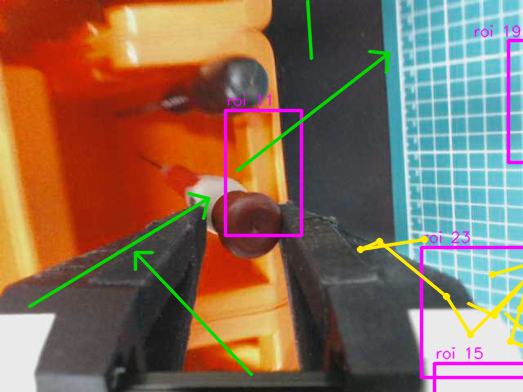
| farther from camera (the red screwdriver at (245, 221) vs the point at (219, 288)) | The point at (219, 288) |
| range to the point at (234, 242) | 14.1 centimetres |
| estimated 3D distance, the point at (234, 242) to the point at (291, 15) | 27.1 centimetres |
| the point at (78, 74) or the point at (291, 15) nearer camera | The point at (78, 74) |
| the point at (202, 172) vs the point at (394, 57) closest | The point at (202, 172) |
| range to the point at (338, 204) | 37.2 centimetres |
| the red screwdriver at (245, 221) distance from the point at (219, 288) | 7.0 centimetres |
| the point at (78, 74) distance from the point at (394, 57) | 19.3 centimetres |
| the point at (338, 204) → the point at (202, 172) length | 13.2 centimetres |
